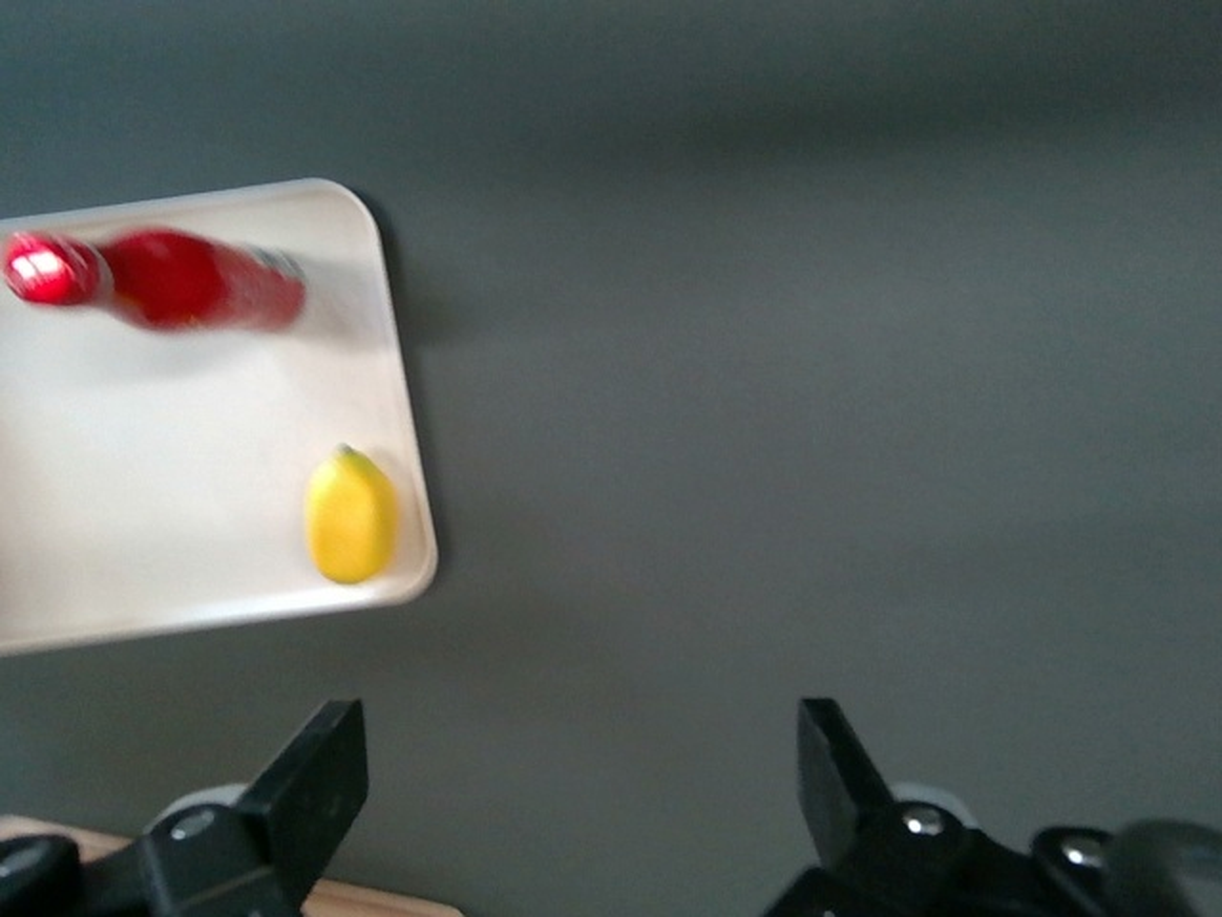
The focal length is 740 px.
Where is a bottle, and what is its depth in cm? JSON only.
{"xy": [163, 277], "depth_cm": 32.8}
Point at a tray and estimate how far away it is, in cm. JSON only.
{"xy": [159, 453], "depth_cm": 46.9}
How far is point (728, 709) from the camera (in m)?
0.505
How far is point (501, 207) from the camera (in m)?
0.449
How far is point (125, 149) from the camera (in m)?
0.438
